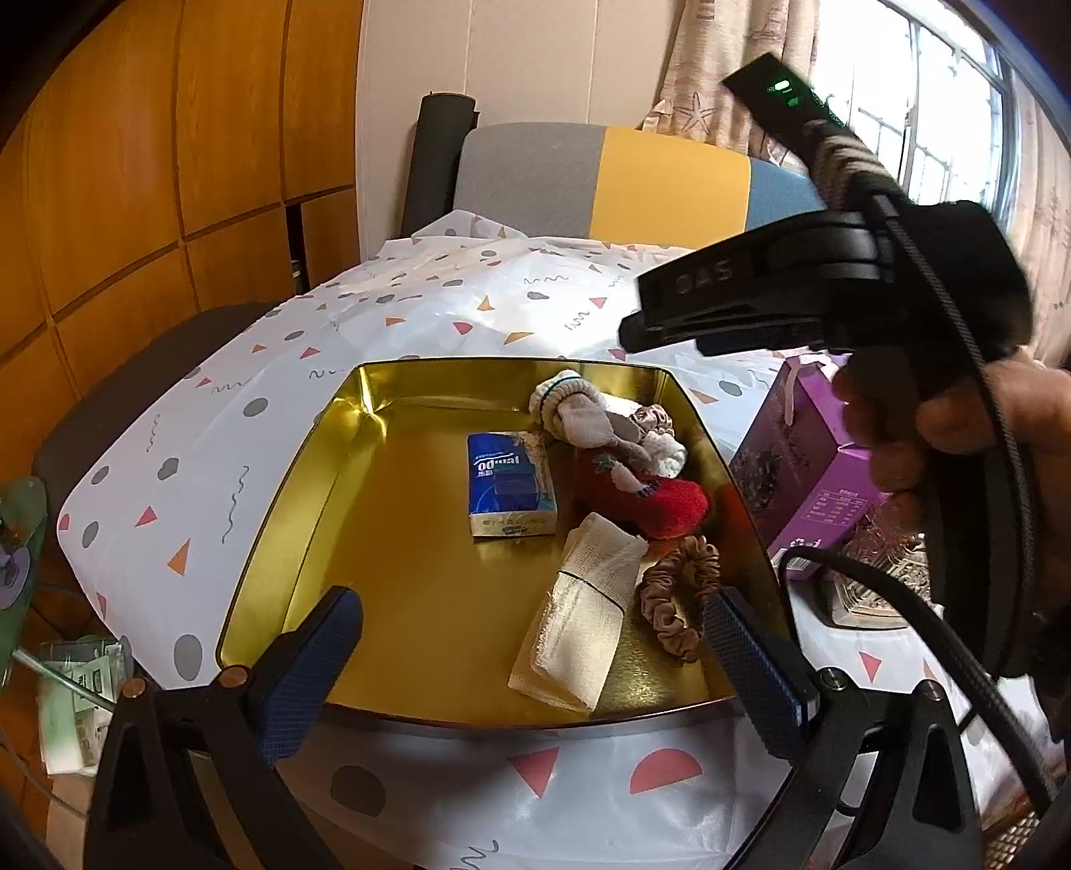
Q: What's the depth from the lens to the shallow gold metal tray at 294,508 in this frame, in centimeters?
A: That's 23.1 centimeters.
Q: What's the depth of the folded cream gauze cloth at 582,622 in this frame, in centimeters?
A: That's 19.1 centimeters.
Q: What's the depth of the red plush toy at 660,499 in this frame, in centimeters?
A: That's 24.9 centimeters.
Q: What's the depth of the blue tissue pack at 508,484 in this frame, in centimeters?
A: That's 25.5 centimeters.
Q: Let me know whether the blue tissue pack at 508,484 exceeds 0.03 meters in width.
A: yes
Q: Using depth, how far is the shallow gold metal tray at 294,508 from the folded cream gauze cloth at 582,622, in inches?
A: Estimated: 7.4 inches.
